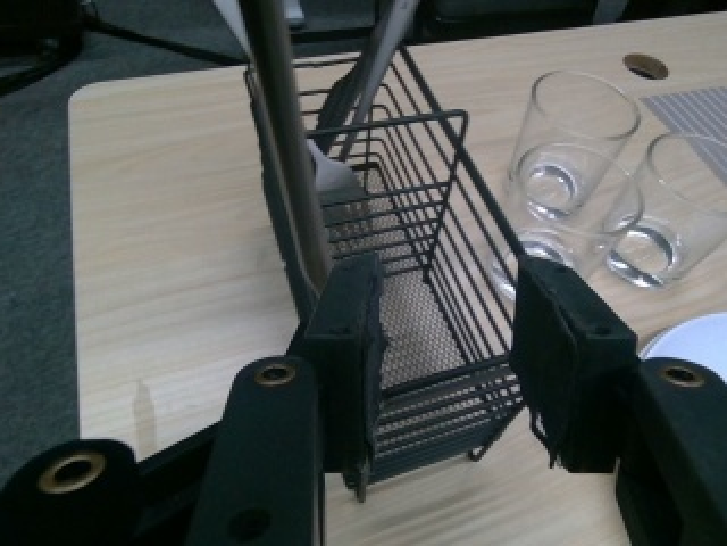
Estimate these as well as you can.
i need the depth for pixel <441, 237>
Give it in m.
Approx. 0.350 m
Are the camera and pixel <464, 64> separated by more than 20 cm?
Yes
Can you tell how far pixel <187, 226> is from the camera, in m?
Approx. 0.347 m
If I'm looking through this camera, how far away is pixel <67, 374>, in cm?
Approx. 94.2 cm
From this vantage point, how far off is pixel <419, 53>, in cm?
Approx. 48.9 cm
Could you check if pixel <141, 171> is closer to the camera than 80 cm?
Yes
